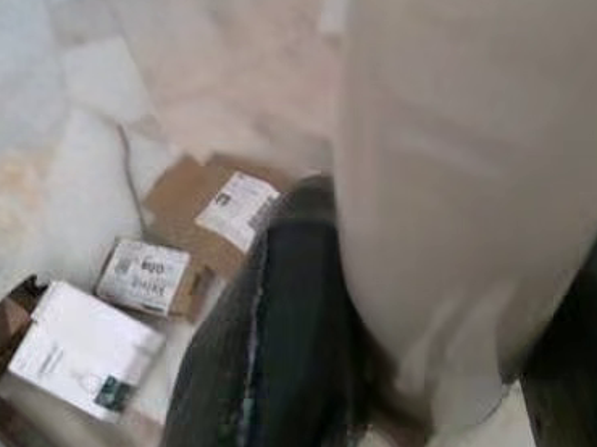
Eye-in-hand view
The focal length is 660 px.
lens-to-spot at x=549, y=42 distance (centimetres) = 6.9
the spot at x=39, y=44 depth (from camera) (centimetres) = 106.9
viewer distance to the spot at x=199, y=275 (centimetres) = 82.6
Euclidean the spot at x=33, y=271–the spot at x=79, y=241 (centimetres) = 6.9
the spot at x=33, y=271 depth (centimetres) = 87.6
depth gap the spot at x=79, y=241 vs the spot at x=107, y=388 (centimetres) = 13.1
